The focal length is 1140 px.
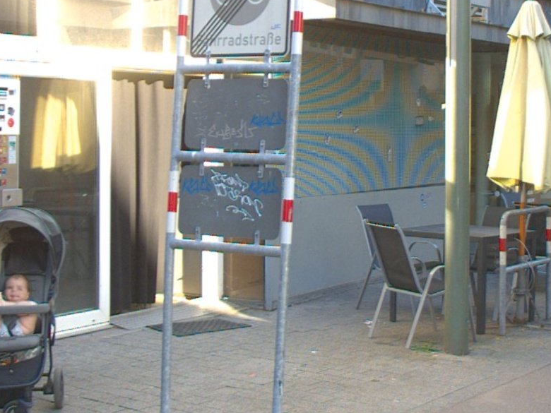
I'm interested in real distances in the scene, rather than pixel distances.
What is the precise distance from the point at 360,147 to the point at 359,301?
5.26ft

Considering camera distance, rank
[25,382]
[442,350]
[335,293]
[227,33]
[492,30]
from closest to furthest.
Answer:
[227,33]
[25,382]
[442,350]
[335,293]
[492,30]

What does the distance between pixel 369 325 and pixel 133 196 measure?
2217 mm

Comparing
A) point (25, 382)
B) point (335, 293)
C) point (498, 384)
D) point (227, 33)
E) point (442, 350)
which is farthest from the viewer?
point (335, 293)

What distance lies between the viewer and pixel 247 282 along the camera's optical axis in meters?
10.2

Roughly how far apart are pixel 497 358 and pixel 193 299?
3031 mm

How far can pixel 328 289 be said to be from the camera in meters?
10.9

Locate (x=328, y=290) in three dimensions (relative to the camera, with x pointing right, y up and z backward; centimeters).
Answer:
(51, -76, -1090)

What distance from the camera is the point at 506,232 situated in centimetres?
867

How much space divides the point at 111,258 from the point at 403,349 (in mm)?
2407

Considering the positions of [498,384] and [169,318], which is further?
[169,318]

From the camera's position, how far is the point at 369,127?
37.9 feet

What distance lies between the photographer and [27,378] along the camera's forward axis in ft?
20.0

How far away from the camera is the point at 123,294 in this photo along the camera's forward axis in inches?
374

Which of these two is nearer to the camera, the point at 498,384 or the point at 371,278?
the point at 498,384

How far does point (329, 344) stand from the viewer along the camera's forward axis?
8523 millimetres

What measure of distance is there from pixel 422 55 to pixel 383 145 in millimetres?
1366

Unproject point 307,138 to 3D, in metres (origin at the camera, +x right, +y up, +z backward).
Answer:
(0.30, 0.60, -10.50)

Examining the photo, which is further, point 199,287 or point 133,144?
point 199,287

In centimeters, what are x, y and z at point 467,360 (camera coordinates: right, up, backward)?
(135, -103, -803)

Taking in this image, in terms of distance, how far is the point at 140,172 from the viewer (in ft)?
31.9

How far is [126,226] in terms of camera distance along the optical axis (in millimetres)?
9461

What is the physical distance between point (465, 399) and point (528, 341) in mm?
2006
